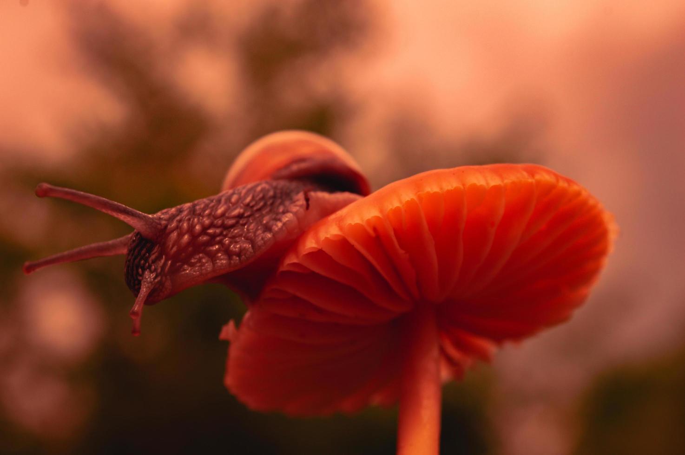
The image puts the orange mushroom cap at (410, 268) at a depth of 8.3 cm.
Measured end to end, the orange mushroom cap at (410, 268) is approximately 4.8 cm.
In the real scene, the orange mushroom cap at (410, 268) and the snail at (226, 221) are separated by 2.1 cm, point to point.
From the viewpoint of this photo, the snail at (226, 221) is 8.3 cm away.
